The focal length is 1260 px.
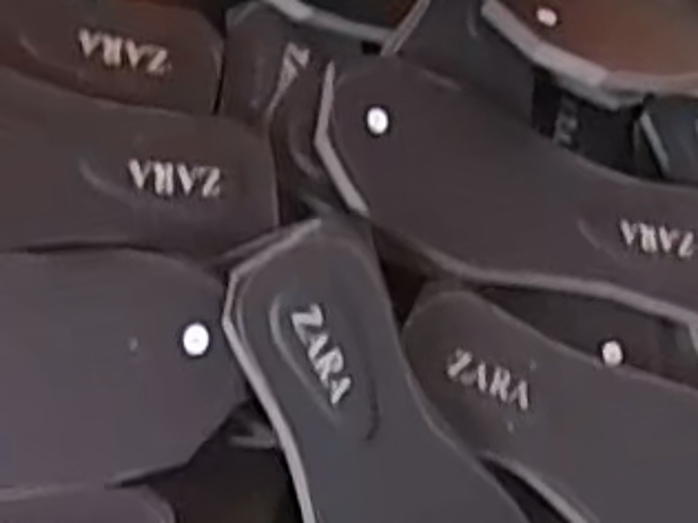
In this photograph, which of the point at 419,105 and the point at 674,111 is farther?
the point at 674,111

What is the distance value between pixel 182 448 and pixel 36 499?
6.6cm

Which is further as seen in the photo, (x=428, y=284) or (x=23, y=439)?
(x=428, y=284)

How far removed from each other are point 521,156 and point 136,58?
0.21 meters

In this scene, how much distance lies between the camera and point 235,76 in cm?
66.3

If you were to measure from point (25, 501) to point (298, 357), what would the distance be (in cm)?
13.4

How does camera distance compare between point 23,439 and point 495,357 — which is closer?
point 23,439

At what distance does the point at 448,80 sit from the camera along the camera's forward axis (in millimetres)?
687

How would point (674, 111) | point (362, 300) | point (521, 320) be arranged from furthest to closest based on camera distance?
1. point (674, 111)
2. point (521, 320)
3. point (362, 300)

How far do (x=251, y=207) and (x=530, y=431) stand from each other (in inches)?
7.08

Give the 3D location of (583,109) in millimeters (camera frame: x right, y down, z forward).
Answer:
(142, -92, 756)

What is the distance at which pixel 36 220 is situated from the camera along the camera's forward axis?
1.845 feet

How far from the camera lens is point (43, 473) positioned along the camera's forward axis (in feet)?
1.75

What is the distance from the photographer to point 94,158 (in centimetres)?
59.1

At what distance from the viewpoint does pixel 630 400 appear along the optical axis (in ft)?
2.18

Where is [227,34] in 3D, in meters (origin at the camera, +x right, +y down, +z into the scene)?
(-0.065, -0.122, 0.672)

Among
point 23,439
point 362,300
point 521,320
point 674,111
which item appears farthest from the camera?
point 674,111

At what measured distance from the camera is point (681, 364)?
68.4 cm

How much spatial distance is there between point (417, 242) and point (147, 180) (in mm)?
141

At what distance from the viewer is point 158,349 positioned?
563 mm

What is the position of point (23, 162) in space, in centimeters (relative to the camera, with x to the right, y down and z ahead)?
(-14.7, -4.5, 57.0)

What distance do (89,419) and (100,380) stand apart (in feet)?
0.06

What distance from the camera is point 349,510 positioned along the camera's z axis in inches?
23.23
